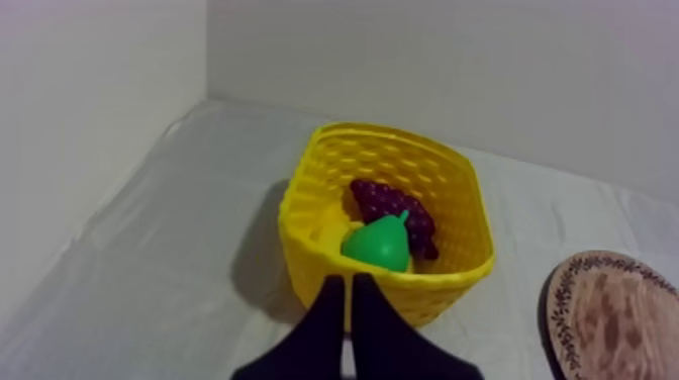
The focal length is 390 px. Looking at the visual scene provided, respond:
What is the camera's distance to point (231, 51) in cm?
66.3

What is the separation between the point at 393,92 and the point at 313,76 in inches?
5.62

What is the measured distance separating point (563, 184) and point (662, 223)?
238 mm

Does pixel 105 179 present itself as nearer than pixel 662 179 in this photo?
Yes

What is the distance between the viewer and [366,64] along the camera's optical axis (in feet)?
2.102

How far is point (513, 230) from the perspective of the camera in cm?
50.0

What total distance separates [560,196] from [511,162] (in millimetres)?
115

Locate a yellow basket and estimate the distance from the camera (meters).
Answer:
(307, 243), 0.289 meters

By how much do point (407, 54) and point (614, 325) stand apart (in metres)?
0.516

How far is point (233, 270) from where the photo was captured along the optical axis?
400mm

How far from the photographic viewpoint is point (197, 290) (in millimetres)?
372

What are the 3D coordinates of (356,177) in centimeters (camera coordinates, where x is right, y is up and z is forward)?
(2.2, 2.0, 49.5)

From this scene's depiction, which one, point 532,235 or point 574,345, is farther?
point 532,235

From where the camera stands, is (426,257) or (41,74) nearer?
(41,74)

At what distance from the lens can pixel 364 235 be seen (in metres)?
0.382

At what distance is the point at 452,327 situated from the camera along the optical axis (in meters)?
0.369

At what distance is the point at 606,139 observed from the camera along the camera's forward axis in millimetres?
619

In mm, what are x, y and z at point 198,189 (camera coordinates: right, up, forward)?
(-189, 5, 503)
